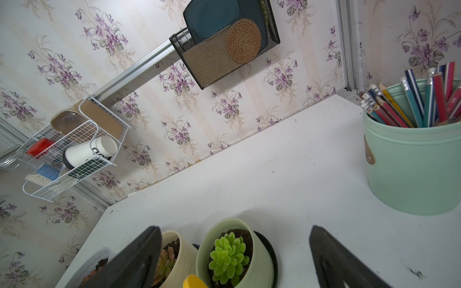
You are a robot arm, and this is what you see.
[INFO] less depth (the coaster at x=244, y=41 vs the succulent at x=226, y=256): the succulent
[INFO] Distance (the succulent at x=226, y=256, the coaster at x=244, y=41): 46.4 cm
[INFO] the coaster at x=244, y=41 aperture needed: 9.4 cm
